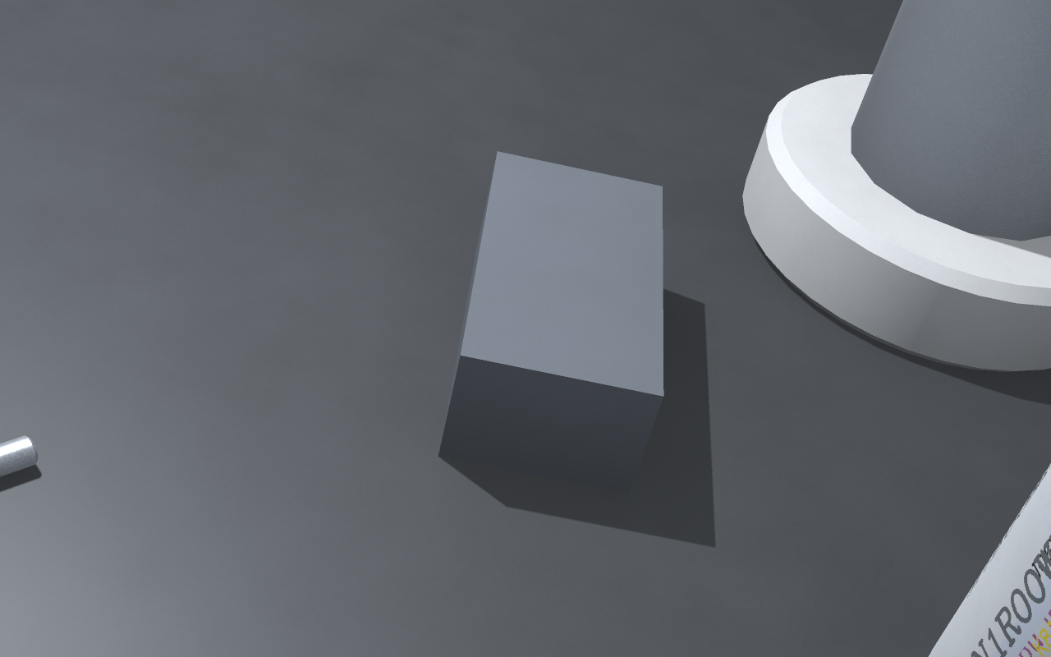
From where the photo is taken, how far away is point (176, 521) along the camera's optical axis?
12.52 inches

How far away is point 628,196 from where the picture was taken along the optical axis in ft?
1.313

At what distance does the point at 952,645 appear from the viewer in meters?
0.294

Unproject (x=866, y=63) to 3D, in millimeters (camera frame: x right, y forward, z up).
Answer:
(151, 589, 117)

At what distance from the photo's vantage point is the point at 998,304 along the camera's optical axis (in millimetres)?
407

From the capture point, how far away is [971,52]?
39.7cm

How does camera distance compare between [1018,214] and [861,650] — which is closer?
[861,650]

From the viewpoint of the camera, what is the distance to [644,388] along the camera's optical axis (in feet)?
1.094

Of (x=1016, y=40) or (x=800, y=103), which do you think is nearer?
(x=1016, y=40)

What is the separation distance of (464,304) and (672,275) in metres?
0.075

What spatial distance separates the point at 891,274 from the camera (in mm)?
412

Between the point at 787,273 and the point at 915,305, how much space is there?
4.5cm

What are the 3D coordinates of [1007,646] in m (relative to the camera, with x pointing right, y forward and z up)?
(0.099, 0.271, -0.065)

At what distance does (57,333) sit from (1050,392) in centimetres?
30.4

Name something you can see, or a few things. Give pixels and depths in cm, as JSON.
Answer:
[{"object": "block", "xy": [561, 327], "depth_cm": 34.6}]

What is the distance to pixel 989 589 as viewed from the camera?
11.05 inches

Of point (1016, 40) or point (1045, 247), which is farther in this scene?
point (1045, 247)

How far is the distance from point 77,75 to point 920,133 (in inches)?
11.12
